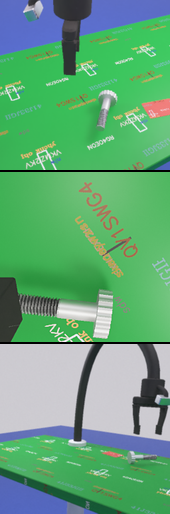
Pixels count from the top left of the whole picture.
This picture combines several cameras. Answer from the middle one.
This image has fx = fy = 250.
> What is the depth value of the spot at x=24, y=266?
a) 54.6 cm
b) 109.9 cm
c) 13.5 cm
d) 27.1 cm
d) 27.1 cm
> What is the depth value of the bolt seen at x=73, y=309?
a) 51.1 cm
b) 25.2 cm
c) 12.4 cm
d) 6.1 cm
b) 25.2 cm
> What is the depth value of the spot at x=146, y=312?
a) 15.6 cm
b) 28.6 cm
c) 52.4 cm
b) 28.6 cm
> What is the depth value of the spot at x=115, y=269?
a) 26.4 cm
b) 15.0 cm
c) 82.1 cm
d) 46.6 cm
a) 26.4 cm
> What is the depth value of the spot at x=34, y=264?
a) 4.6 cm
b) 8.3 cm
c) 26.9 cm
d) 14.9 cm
c) 26.9 cm
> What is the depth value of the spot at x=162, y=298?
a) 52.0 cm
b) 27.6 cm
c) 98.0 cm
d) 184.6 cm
b) 27.6 cm
